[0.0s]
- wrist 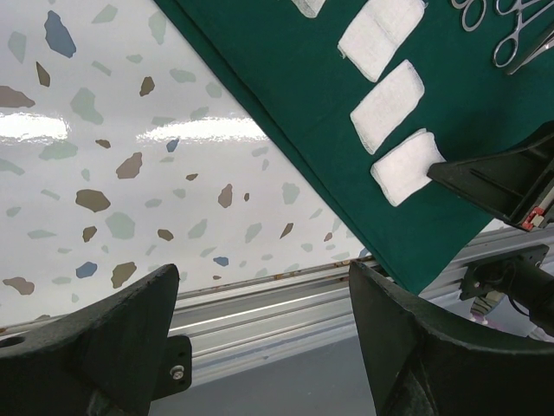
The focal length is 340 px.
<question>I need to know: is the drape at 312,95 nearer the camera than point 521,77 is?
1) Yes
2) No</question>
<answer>1</answer>
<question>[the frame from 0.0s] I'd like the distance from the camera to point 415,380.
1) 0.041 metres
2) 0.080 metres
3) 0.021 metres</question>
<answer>2</answer>
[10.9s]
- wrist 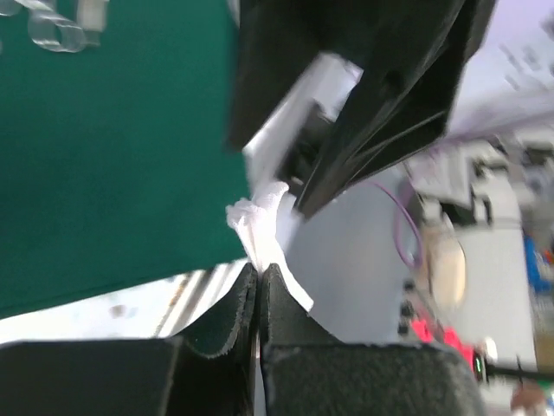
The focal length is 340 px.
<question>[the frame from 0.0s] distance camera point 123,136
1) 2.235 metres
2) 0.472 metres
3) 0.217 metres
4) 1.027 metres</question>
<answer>3</answer>
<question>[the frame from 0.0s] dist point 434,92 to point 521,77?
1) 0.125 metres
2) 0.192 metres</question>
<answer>1</answer>
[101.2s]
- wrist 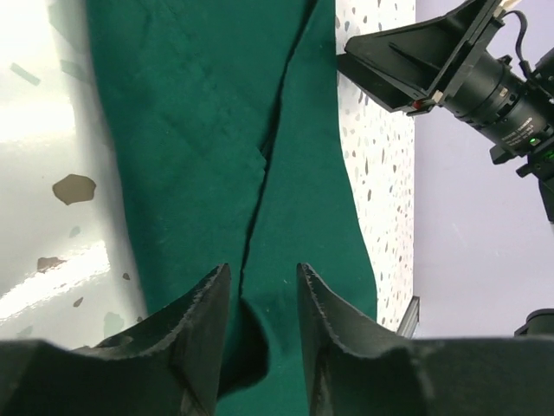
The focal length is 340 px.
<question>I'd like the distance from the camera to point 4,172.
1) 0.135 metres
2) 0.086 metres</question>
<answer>1</answer>
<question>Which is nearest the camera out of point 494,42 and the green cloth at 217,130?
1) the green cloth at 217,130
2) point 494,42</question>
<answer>1</answer>
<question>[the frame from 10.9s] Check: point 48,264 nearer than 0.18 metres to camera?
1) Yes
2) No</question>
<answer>2</answer>
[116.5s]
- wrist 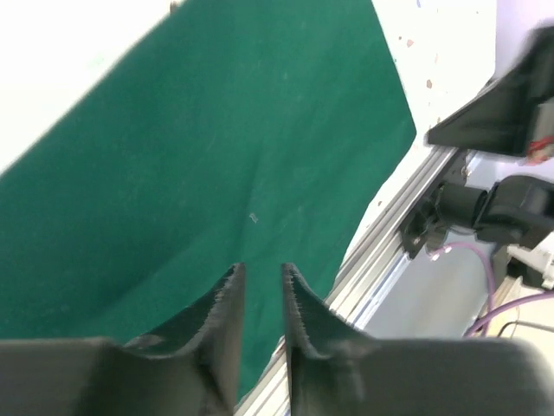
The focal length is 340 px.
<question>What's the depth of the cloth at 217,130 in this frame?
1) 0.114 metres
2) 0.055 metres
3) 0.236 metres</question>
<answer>3</answer>
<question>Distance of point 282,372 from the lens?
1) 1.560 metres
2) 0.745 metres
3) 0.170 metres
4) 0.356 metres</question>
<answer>4</answer>
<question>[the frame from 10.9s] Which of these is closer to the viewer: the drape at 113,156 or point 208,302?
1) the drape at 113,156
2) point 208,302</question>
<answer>1</answer>
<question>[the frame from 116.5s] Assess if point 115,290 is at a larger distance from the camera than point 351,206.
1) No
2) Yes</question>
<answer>1</answer>
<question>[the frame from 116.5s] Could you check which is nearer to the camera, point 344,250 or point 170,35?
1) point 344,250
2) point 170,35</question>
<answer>2</answer>
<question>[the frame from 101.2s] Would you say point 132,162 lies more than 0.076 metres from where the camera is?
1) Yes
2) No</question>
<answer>1</answer>
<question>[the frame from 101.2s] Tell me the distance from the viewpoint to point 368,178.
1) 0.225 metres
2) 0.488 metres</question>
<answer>2</answer>
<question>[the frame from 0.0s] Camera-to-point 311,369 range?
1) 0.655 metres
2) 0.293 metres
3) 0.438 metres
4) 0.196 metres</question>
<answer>3</answer>
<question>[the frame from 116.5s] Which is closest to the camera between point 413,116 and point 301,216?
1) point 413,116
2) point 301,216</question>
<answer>2</answer>
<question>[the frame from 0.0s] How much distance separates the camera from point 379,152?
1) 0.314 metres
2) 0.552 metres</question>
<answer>1</answer>
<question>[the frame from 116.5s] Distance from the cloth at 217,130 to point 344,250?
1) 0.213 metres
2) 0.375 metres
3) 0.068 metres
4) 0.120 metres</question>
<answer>1</answer>
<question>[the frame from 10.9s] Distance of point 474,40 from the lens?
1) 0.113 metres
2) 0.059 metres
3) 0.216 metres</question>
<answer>1</answer>
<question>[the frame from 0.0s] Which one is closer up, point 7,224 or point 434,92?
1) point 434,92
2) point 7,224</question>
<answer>2</answer>
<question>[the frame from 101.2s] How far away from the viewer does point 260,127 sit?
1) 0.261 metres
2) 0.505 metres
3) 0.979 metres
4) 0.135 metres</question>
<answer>1</answer>
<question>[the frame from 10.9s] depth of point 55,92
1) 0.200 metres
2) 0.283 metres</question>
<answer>2</answer>
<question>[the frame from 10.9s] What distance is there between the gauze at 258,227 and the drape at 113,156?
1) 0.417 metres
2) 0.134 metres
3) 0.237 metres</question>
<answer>3</answer>
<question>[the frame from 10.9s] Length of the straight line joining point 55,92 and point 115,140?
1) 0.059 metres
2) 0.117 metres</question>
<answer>1</answer>
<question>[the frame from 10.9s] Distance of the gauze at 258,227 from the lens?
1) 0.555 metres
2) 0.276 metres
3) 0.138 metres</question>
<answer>3</answer>
